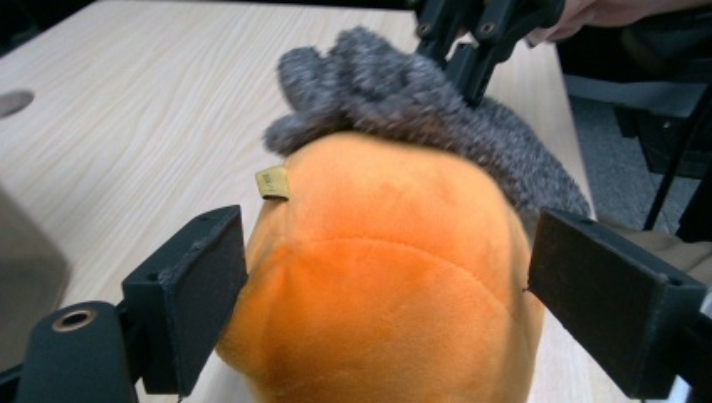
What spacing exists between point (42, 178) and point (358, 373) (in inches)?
12.33

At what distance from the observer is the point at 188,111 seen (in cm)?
32.8

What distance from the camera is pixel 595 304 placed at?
0.076 m

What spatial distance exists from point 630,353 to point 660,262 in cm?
1.8

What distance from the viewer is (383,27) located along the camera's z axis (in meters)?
0.418

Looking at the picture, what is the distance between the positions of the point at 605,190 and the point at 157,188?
47.94 inches

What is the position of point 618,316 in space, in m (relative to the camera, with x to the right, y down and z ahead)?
(0.051, 0.022, 0.070)

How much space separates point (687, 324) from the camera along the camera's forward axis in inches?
2.46

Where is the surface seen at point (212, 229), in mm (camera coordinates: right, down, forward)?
(-32, 6, 81)

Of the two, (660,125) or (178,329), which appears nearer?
(178,329)

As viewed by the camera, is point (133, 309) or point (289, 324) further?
point (289, 324)

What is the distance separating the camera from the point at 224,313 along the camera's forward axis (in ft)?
0.270

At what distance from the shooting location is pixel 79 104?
0.344 m

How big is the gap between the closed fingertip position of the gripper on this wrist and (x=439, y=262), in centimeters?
2.6

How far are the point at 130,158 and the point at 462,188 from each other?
0.906 ft

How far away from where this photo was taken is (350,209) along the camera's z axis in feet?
0.360

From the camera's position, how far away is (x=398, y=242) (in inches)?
3.45

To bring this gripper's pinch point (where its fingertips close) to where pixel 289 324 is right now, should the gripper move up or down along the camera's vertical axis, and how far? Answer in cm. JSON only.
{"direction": "down", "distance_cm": 2.1}

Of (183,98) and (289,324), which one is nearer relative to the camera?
(289,324)

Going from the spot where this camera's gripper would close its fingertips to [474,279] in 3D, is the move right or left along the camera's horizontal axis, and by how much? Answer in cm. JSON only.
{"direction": "right", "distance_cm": 2.3}

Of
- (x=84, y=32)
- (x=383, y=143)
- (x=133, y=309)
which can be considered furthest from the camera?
(x=84, y=32)

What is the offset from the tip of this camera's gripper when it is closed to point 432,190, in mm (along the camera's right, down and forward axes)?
(15, -11, 2)

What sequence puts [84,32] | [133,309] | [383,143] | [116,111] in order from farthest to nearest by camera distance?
1. [84,32]
2. [116,111]
3. [383,143]
4. [133,309]

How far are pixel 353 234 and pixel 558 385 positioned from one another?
145 millimetres

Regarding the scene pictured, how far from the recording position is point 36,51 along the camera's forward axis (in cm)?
42.0

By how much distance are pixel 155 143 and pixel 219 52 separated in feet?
0.493

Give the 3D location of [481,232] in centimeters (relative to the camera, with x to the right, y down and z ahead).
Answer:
(3.6, 0.9, 10.4)
